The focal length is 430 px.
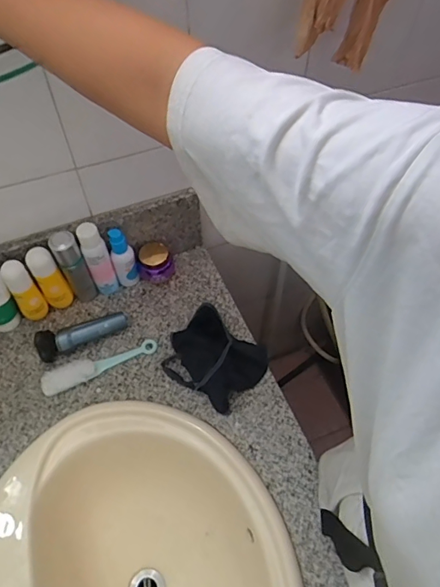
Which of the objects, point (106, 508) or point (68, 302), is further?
point (68, 302)

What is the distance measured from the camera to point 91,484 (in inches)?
27.41

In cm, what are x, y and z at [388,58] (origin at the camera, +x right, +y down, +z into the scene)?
(29.1, -40.6, 75.1)

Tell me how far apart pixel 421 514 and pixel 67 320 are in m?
0.703

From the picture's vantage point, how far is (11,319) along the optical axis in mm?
807

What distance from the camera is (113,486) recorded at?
711 millimetres

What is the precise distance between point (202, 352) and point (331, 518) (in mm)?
317

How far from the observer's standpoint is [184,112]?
0.307m

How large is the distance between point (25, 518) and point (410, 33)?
0.962 metres

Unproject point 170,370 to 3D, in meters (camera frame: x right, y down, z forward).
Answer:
(-0.088, 0.137, 0.773)

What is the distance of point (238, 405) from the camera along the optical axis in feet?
2.423

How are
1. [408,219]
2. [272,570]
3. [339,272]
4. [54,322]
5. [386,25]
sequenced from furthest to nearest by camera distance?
[54,322] > [386,25] > [272,570] > [339,272] > [408,219]

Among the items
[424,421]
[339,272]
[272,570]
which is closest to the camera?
[424,421]

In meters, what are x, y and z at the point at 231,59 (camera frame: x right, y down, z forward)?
(0.008, -0.164, 0.304)

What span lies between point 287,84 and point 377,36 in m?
0.541

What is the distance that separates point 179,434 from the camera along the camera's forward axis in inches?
27.73

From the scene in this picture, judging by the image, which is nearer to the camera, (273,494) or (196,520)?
(273,494)

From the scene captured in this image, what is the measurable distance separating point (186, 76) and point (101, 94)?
0.088 metres

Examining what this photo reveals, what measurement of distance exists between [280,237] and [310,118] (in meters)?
0.086

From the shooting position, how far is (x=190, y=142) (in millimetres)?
313

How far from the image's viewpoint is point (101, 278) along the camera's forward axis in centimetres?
83.4

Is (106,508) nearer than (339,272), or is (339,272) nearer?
(339,272)

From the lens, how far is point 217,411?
2.396 feet
